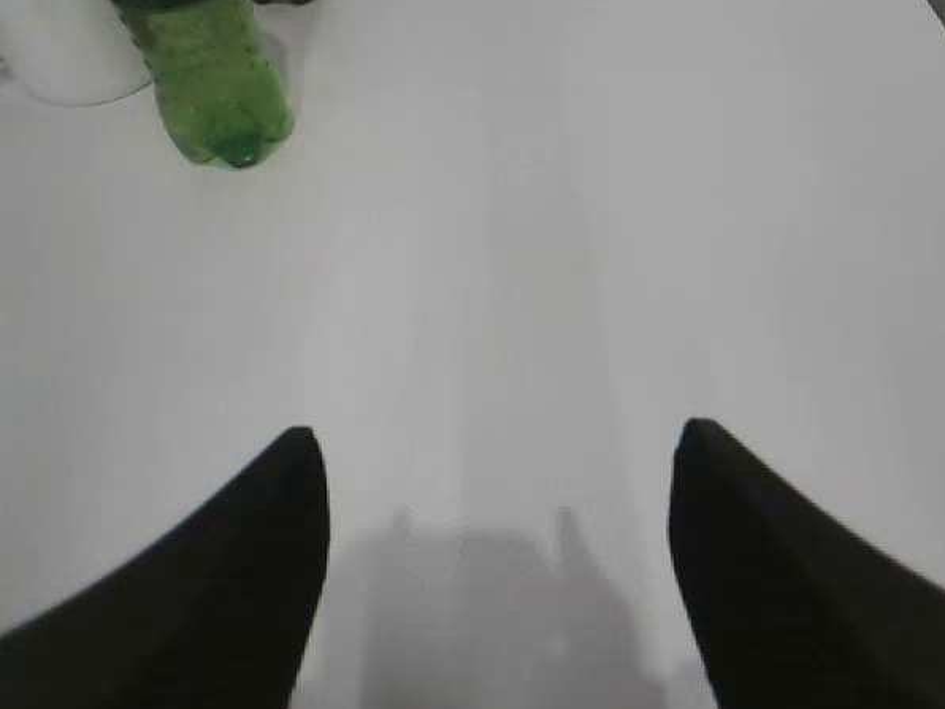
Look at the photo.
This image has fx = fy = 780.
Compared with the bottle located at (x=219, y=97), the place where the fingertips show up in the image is lower.
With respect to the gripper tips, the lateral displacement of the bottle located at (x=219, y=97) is 12.5 cm to the left.
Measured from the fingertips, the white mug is 39.2 cm away.
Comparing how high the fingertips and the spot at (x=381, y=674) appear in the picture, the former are higher.
